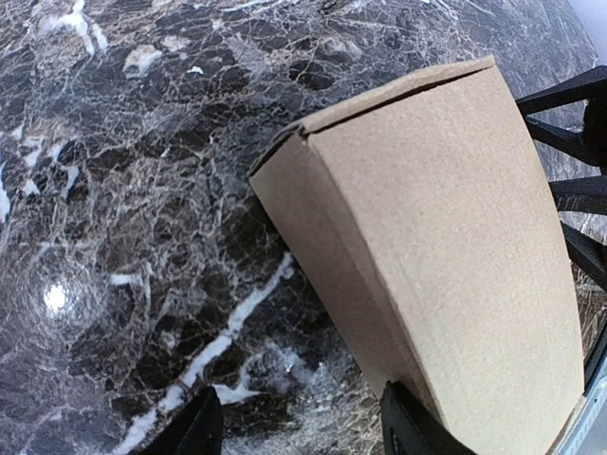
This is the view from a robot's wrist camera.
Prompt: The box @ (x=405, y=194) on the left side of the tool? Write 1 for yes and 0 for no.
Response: 0

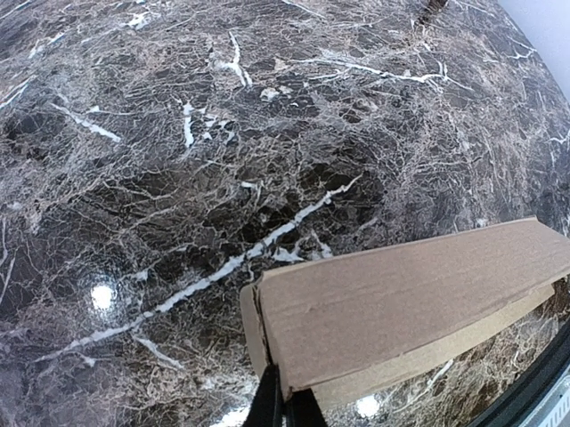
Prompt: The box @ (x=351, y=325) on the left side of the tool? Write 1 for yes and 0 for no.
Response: 0

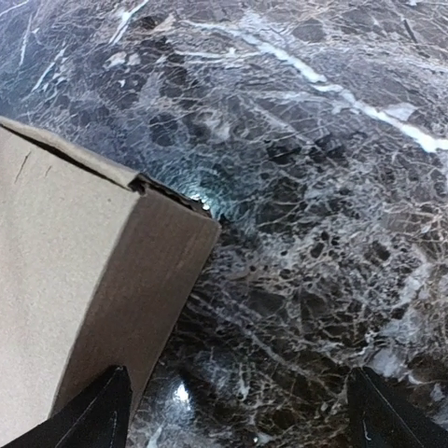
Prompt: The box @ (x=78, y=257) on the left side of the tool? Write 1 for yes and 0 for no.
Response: 1

